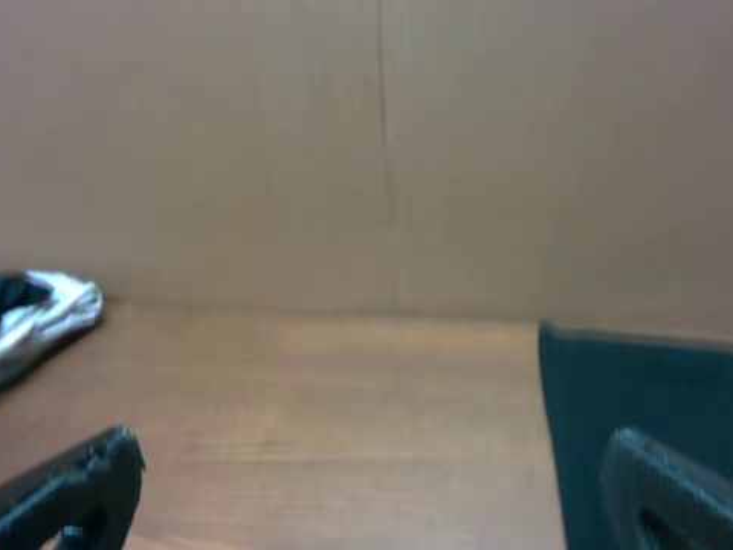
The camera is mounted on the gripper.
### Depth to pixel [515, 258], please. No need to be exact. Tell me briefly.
66 cm or so.

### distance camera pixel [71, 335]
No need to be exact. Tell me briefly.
I'd estimate 76 cm.

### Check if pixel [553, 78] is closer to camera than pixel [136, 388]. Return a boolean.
true

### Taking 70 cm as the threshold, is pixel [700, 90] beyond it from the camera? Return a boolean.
false

